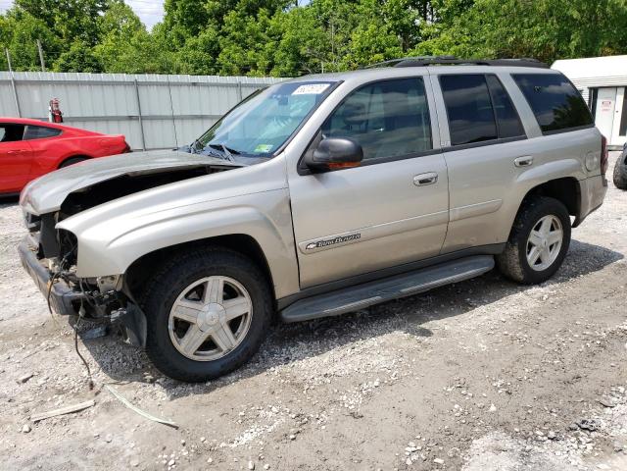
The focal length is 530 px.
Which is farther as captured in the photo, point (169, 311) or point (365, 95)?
point (365, 95)

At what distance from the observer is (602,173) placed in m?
4.99

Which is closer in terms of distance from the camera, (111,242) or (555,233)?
(111,242)

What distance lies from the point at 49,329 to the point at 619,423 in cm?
390

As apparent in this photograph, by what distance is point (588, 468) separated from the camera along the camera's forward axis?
8.18 ft

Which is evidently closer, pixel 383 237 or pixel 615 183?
pixel 383 237

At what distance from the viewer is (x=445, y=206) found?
3934 mm

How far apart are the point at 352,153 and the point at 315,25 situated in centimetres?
3069

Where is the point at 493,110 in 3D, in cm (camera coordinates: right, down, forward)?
(147, -102, 429)

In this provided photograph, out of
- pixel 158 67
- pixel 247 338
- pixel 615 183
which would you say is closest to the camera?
pixel 247 338

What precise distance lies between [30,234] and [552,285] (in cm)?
436

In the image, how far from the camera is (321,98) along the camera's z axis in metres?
3.56

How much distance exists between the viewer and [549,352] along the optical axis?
11.8 feet

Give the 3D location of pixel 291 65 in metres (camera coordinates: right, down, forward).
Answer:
(-1.32, -10.19, 31.50)

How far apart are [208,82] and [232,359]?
14.7 m

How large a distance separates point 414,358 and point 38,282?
8.12 feet

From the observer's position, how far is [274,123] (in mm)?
3695

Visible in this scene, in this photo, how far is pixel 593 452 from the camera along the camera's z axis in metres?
2.61

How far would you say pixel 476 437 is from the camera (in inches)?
108

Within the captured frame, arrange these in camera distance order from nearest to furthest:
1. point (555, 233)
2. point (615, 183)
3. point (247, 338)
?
point (247, 338), point (555, 233), point (615, 183)

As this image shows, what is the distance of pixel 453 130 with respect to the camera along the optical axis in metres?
4.01

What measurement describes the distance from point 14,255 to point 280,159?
14.1 feet

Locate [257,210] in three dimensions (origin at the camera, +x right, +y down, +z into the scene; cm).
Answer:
(-34, -15, 318)
